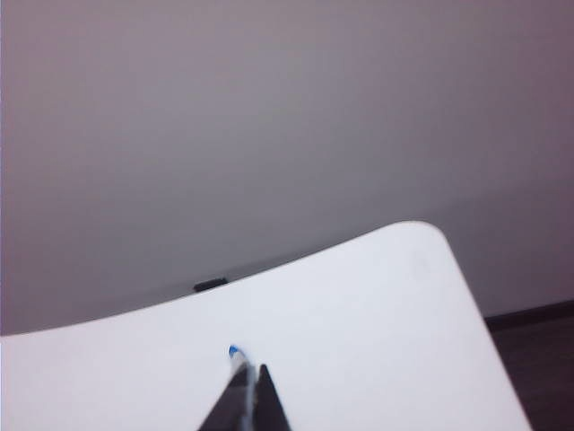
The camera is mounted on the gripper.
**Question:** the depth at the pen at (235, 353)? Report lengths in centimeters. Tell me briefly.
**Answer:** In this image, the depth of the pen at (235, 353) is roughly 44.0 cm.

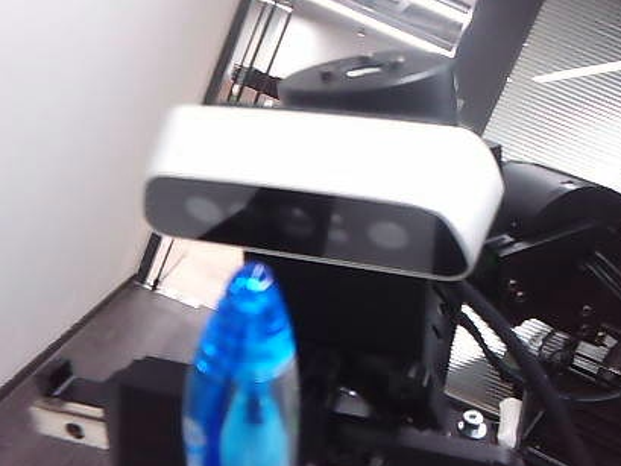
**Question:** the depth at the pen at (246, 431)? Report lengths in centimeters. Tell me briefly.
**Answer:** In this image, the depth of the pen at (246, 431) is roughly 8.2 cm.

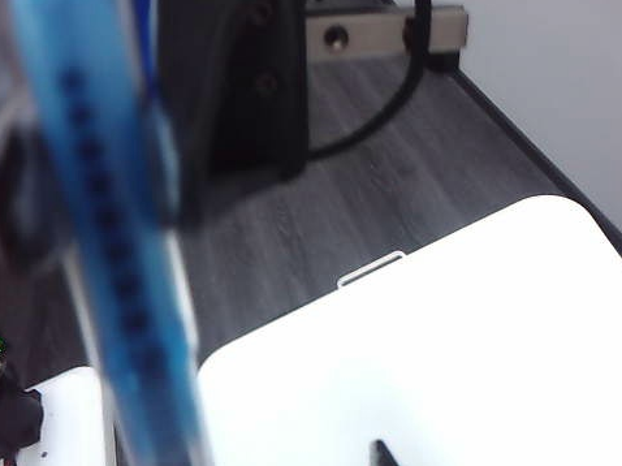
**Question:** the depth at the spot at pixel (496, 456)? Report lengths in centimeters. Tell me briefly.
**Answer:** In this image, the depth of the spot at pixel (496, 456) is roughly 50.7 cm.

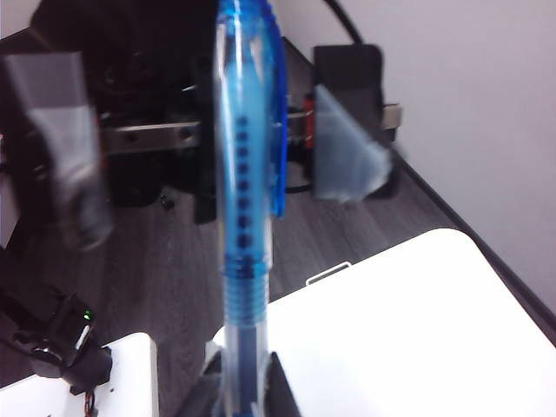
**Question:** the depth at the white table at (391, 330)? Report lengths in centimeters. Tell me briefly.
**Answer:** In this image, the depth of the white table at (391, 330) is roughly 58.4 cm.

